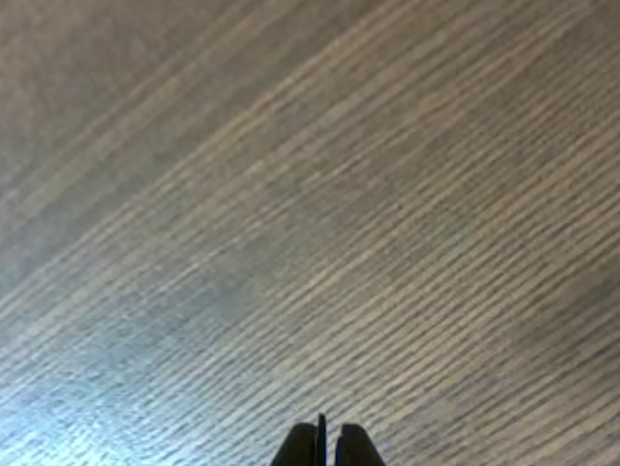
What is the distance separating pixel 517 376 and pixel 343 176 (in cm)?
6.4

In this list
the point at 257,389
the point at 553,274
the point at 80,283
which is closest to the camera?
the point at 553,274

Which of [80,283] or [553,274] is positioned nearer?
[553,274]

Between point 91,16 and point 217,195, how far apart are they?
7.4 centimetres

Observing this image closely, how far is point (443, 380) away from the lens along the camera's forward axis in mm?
144

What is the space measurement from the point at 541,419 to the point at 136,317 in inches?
4.29

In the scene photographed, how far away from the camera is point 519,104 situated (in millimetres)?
146

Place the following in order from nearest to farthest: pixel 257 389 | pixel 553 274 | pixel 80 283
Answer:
1. pixel 553 274
2. pixel 257 389
3. pixel 80 283

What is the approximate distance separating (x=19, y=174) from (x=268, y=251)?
3.46 inches

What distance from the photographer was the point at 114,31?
0.611 ft

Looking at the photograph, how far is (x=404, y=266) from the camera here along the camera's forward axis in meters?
0.150

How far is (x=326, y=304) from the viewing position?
0.511 ft

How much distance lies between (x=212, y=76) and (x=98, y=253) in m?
0.061

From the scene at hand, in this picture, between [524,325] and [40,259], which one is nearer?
[524,325]

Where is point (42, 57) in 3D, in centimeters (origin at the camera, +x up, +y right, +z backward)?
(5.5, -8.4, -19.4)

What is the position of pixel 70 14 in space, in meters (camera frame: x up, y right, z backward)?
(0.069, -0.075, -0.193)

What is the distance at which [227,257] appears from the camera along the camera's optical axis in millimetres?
166

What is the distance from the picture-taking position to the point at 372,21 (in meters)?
0.160

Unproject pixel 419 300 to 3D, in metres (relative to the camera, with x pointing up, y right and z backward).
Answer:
(-0.017, 0.027, -0.148)

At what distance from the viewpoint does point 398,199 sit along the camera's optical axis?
153 mm

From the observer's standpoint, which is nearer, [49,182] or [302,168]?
[302,168]

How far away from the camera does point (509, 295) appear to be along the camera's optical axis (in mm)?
142

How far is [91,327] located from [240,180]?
0.201ft
